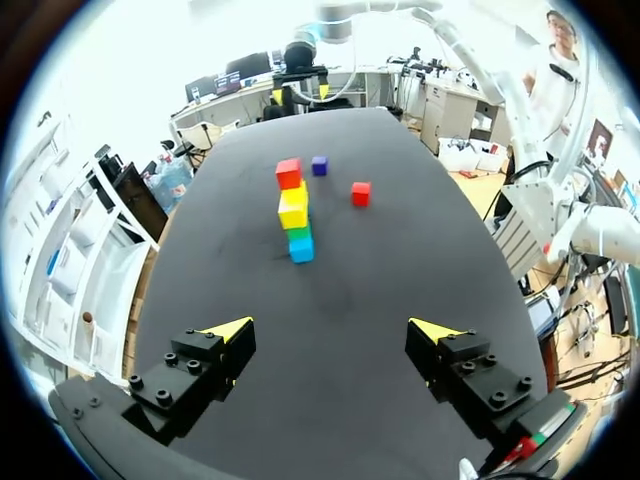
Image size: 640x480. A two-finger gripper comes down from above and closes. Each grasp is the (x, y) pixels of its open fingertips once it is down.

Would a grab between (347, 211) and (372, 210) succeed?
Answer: No

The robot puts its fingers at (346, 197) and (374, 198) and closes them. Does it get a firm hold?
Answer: Yes

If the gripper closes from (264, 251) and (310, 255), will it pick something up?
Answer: No

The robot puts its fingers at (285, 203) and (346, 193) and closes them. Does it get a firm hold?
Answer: No

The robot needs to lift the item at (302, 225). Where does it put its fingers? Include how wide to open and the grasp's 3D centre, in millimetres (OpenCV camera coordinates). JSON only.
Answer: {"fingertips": [[271, 222], [321, 212]], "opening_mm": 71, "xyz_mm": [-47, -38, 290]}

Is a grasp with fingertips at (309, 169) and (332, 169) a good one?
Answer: Yes

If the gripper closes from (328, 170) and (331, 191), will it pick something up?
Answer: No

